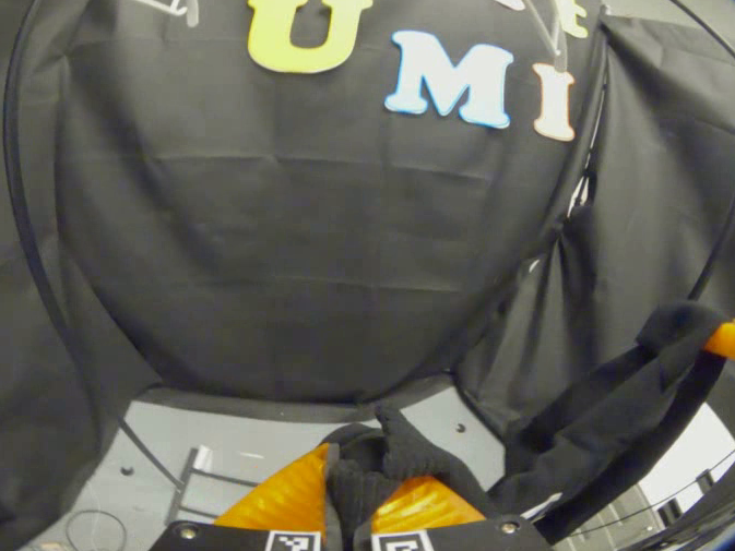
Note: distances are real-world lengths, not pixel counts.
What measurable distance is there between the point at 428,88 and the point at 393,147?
226 millimetres

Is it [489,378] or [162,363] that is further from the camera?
[489,378]

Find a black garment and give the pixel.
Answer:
[607, 409]

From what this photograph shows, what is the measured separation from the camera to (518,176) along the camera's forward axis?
0.963 m

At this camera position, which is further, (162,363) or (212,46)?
(162,363)

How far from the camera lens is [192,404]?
1048 mm

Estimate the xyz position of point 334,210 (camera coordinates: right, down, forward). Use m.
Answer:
(-0.086, -0.199, 0.912)

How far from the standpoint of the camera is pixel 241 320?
1.024m

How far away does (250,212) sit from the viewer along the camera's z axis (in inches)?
34.00

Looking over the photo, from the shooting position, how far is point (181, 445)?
2.815 ft

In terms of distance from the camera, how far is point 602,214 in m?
0.955

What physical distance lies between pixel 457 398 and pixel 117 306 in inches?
53.65

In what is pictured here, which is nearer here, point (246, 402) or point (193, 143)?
point (193, 143)

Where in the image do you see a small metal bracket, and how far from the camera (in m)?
(199, 480), 0.749 m

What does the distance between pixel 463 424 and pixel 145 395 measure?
1.215 m

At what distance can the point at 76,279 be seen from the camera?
2.419ft

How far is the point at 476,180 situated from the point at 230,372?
1084mm

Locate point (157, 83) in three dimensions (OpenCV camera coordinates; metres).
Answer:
(-0.530, -0.565, 0.644)

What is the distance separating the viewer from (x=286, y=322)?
1.057 meters
